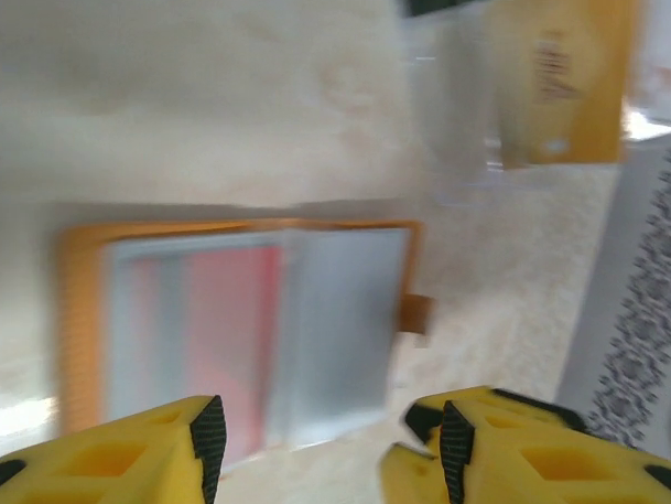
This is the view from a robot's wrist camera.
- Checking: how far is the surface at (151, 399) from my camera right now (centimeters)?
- roughly 13.1 cm
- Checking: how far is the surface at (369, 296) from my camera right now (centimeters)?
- roughly 19.2 cm
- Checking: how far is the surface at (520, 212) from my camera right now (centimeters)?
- roughly 34.5 cm
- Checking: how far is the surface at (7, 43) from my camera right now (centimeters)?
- roughly 9.7 cm
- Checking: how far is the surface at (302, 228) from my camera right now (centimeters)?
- roughly 16.9 cm
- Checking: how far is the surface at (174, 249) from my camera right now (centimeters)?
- roughly 13.0 cm
